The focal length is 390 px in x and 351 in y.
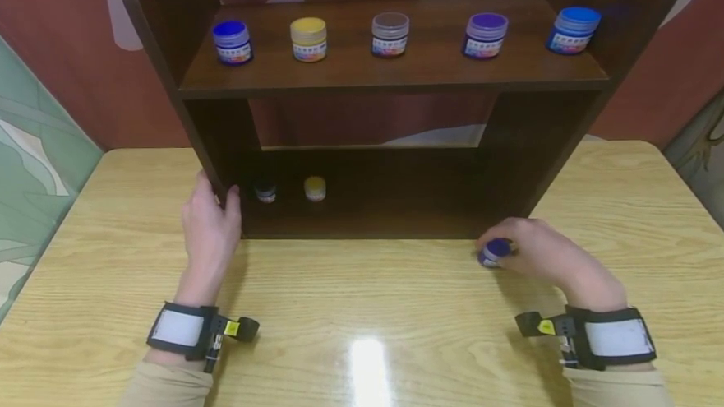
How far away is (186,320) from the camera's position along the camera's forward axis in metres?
0.389

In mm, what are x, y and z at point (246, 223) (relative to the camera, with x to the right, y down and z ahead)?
(-178, 35, 584)

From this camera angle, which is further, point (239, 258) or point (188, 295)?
point (239, 258)

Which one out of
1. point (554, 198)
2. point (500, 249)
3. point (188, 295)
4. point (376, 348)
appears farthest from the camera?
point (554, 198)

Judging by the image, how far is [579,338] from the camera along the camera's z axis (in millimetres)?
399

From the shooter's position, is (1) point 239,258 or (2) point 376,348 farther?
(1) point 239,258

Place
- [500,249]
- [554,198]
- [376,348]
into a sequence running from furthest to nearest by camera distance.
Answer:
[554,198]
[500,249]
[376,348]

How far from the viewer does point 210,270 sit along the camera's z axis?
16.30 inches

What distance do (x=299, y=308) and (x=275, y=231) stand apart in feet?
0.464

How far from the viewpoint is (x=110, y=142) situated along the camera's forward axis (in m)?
0.685

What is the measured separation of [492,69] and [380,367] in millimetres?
376

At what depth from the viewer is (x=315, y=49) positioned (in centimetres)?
35.8

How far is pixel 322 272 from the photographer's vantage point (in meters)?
0.542

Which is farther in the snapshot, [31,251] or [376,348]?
[31,251]

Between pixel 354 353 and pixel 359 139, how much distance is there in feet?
1.297

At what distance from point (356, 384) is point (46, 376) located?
37.9 centimetres

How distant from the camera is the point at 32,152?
1.766 ft

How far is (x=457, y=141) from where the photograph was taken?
2.383 feet

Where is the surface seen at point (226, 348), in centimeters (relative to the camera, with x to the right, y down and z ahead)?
(-16.9, 20.0, 47.5)

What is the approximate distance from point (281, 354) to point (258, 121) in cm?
39.1

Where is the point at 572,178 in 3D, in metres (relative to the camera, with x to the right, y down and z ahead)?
(0.339, -0.045, 0.669)

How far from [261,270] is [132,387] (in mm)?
219

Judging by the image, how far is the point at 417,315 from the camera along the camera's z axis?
506 mm
